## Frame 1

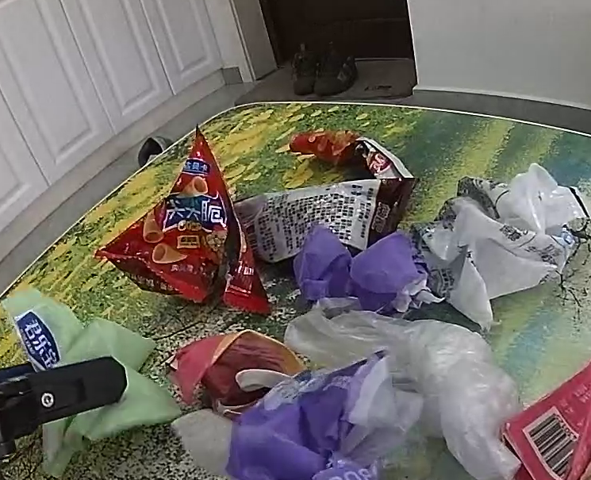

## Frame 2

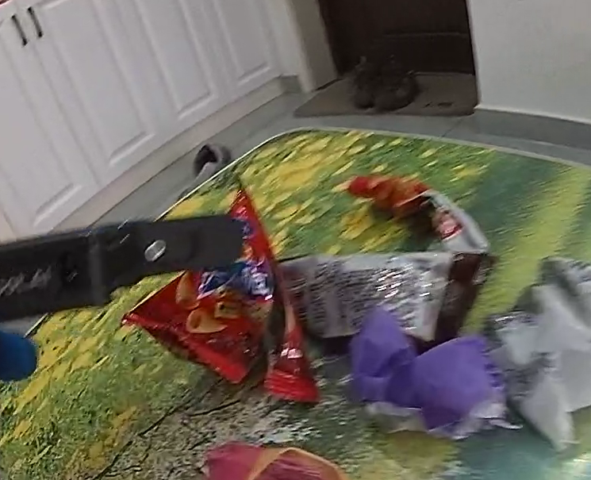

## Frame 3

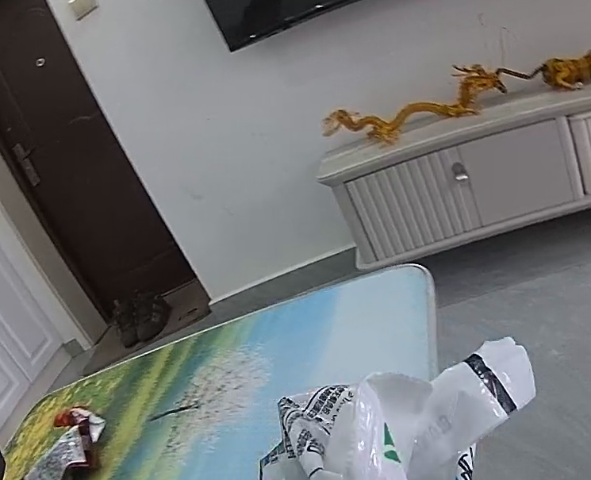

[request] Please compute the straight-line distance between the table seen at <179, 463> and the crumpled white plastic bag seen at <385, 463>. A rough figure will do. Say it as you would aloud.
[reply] twenty-eight centimetres
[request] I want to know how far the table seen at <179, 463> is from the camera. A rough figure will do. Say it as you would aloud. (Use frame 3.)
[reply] thirty-three centimetres
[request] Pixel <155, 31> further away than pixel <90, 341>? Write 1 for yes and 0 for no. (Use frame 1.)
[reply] 1
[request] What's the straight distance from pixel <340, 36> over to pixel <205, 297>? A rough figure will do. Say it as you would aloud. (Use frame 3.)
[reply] one hundred twenty-four centimetres
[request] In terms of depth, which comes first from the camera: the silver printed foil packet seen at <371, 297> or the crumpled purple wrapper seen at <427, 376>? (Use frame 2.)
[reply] the crumpled purple wrapper
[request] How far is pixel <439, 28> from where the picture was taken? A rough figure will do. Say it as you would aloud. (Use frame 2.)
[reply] one hundred ninety-two centimetres
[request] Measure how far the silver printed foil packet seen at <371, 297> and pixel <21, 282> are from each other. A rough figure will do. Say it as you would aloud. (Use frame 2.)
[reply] thirteen centimetres
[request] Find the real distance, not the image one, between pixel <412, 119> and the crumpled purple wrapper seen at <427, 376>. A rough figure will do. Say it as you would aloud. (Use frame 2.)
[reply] one hundred sixty-four centimetres
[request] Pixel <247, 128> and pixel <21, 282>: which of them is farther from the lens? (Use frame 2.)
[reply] pixel <247, 128>
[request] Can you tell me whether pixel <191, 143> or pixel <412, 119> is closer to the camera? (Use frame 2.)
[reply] pixel <412, 119>
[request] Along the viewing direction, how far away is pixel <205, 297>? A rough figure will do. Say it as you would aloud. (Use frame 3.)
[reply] two hundred ten centimetres
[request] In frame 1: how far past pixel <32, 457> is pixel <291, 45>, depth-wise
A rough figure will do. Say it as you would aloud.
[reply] two hundred fourteen centimetres
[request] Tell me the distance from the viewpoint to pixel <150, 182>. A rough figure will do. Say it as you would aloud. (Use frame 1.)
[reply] forty-one centimetres
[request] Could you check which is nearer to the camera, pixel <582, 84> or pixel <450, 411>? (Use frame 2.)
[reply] pixel <450, 411>
